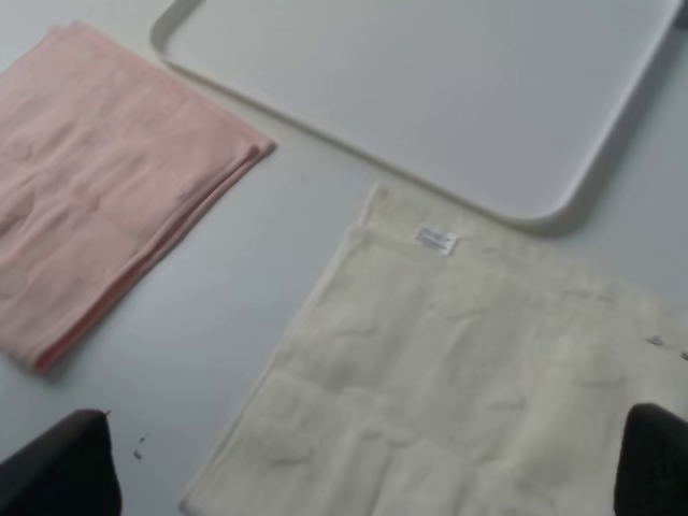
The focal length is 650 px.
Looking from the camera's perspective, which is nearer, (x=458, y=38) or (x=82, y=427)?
(x=82, y=427)

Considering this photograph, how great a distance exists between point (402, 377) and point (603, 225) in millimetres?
160

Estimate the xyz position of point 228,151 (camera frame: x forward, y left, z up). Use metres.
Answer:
(0.475, 0.083, 0.081)

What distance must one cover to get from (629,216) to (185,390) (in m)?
0.30

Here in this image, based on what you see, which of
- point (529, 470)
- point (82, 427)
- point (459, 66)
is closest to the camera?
point (82, 427)

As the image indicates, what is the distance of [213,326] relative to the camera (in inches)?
16.55

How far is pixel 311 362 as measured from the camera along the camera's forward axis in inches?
15.60

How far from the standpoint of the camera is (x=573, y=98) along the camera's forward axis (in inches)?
17.91

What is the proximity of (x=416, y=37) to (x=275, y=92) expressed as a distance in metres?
0.12

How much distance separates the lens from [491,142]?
45.0cm

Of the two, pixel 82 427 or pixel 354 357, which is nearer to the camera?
pixel 82 427

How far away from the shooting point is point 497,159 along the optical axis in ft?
1.45

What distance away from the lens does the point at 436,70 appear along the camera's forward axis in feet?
1.59

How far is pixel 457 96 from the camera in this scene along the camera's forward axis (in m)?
0.47

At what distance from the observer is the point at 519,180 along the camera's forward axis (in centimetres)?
43.3

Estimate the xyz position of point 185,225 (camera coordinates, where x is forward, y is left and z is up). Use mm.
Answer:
(456, 110, 26)

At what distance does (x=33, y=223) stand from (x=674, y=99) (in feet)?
1.48

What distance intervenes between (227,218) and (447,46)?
211 millimetres

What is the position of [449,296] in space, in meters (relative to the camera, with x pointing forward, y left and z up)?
(0.404, -0.067, -0.021)

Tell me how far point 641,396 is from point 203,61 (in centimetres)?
39.6

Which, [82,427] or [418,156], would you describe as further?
[418,156]

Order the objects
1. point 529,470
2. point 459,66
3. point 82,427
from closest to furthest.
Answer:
1. point 82,427
2. point 529,470
3. point 459,66

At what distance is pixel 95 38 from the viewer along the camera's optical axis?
21.21 inches
